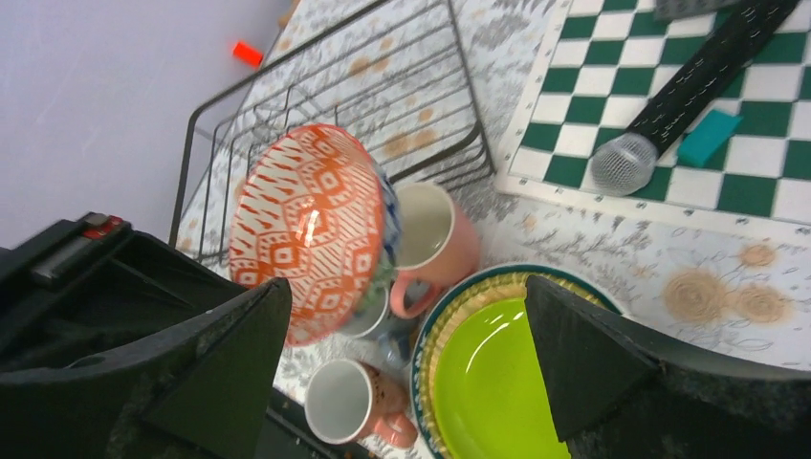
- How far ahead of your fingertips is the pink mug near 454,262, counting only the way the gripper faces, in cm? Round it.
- 13 cm
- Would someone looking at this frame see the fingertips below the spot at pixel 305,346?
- Nope
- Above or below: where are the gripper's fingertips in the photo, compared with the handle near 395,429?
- Above
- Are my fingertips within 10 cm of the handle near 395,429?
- Nope
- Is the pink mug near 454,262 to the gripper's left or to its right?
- Right
